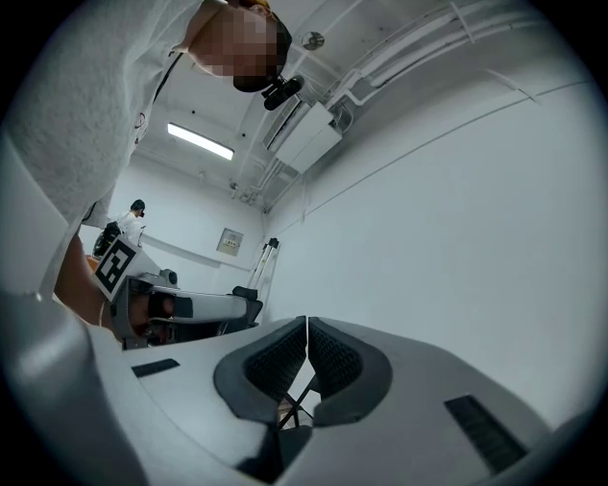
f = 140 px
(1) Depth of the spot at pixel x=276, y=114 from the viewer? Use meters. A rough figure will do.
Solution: 1.77
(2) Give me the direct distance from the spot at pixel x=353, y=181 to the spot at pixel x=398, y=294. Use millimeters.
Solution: 1146
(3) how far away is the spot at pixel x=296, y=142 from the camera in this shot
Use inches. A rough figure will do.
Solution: 68
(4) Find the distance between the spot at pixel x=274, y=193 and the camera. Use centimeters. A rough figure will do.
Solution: 320
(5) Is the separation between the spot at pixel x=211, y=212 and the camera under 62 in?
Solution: nope
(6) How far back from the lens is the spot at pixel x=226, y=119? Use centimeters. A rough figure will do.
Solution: 188
